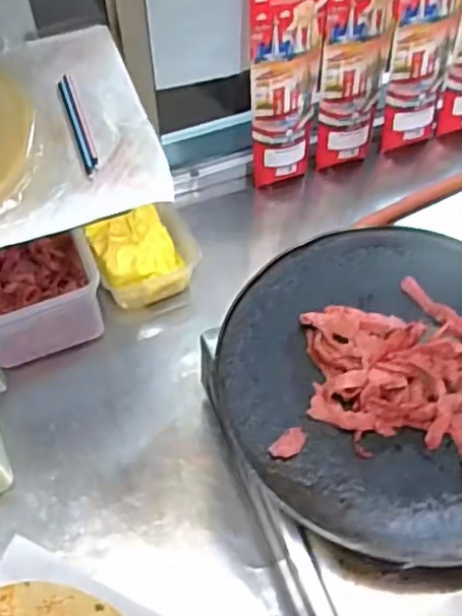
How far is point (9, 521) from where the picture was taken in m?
0.61

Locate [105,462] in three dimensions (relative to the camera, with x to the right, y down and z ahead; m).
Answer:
(-0.130, 0.160, 0.644)

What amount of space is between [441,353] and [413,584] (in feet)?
0.61

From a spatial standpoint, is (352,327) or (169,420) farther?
(169,420)

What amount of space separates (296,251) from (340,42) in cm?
29.8

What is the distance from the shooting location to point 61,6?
0.65 metres

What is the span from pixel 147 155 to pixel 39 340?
273 mm

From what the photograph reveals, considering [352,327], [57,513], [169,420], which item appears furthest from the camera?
[169,420]

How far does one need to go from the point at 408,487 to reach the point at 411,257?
0.22 metres

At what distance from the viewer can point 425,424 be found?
1.684 ft

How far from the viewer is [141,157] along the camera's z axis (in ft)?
1.80

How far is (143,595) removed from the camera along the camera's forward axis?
574 millimetres

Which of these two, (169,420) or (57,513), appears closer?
(57,513)

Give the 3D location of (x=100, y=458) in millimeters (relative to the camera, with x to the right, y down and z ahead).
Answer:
(-136, 157, 647)

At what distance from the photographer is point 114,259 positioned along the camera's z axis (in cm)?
74.0

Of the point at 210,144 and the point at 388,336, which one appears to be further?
the point at 210,144

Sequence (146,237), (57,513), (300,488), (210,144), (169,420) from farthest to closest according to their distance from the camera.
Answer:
(210,144) → (146,237) → (169,420) → (57,513) → (300,488)

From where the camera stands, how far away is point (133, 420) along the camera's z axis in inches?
26.37

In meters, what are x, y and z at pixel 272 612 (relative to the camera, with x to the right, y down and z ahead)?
(0.039, 0.284, 0.578)

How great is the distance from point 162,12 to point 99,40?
88 millimetres

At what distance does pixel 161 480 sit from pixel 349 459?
0.22 metres

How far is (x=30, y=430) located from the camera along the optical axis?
0.67m

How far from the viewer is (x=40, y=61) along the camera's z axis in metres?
0.61
